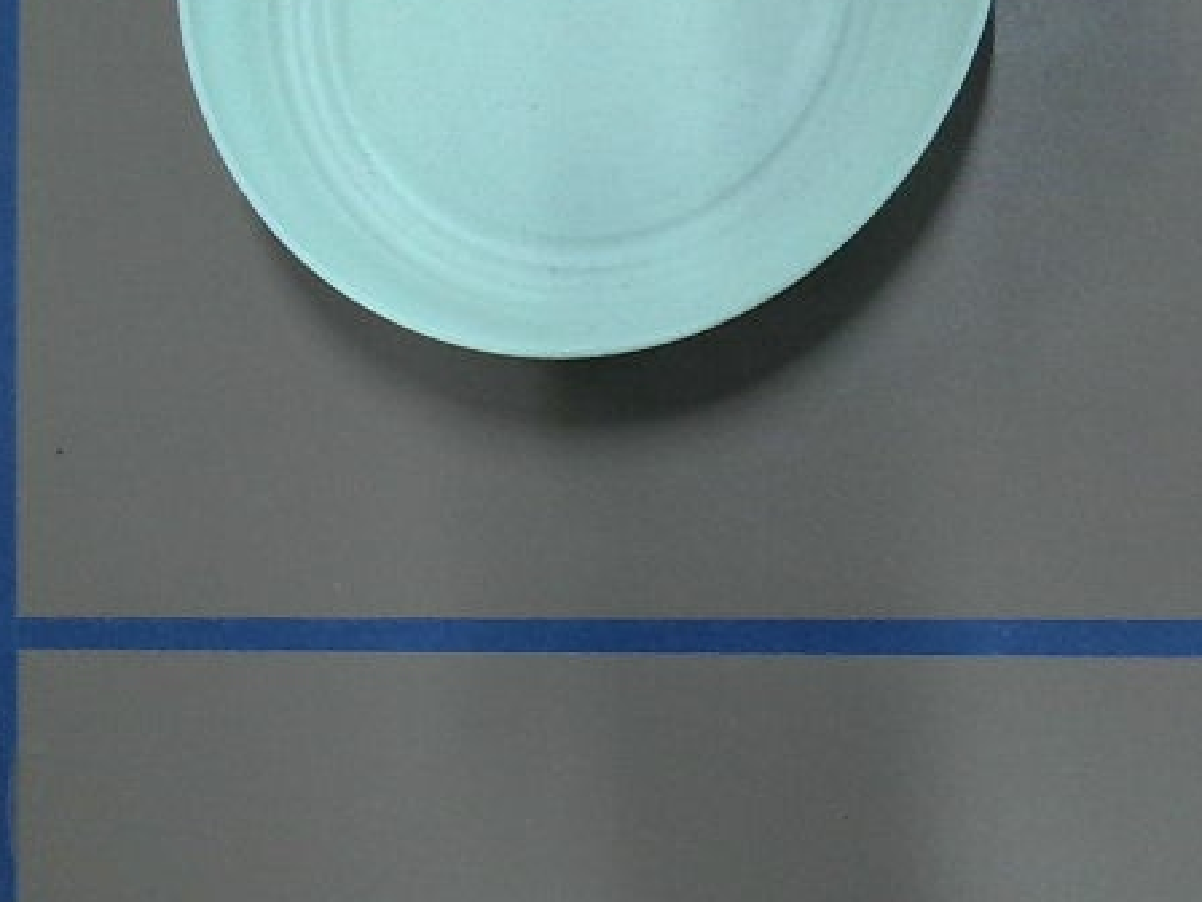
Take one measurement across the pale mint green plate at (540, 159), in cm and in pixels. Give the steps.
True span ~ 19.0 cm
Opposite edges: (226, 158), (916, 158)
Apparent span = 916 - 226 = 690 px
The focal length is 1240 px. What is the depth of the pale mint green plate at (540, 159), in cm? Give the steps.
Depth = focal length * true span / apparent span = 1240 * 19.0 / 690 = 34.1 cm
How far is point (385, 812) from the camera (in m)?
0.378
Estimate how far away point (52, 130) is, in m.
0.391
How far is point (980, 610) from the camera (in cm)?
34.7
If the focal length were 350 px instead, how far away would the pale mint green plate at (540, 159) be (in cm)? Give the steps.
Depth = focal length * true span / apparent span = 350 * 19.0 / 690 = 9.6 cm
